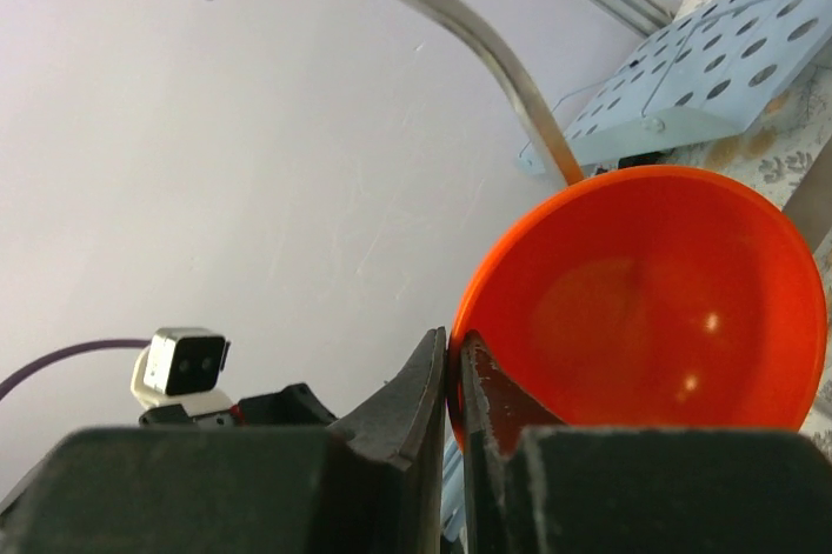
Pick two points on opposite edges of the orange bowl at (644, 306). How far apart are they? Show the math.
True span ≈ 10.4 cm
Edges: (460, 307), (822, 293)
Span in pixels = √((822 - 460)² + (307 - 293)²) = 362 px
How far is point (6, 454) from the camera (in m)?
0.66
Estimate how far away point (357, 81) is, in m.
0.66
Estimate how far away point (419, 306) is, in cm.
72.3
